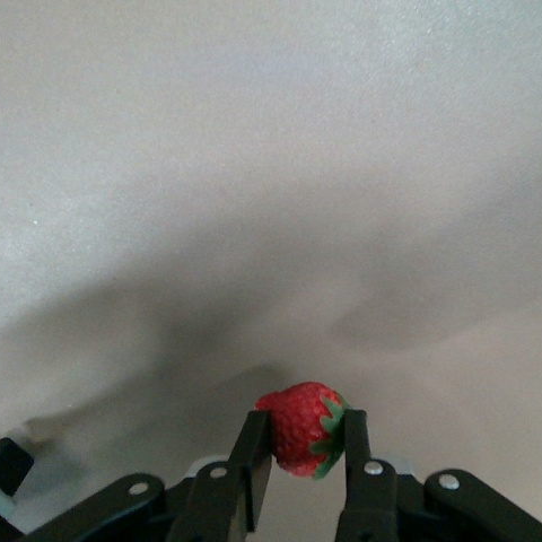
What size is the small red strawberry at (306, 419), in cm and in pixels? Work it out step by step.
True size ≈ 3.2 cm
Edges: (293, 386), (327, 471)
Size in the image = √((327 − 293)² + (471 − 386)²) = 92 px
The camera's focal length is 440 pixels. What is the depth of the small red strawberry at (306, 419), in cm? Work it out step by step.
Depth = focal length × true size / size in the image = 440 × 3.2 / 92 = 15.3 cm
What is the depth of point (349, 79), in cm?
17.6
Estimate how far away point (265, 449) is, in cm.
14.8
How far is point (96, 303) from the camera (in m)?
0.20
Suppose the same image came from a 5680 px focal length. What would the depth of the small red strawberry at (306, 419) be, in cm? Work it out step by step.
Depth = focal length × true size / size in the image = 5680 × 3.2 / 92 = 197.6 cm
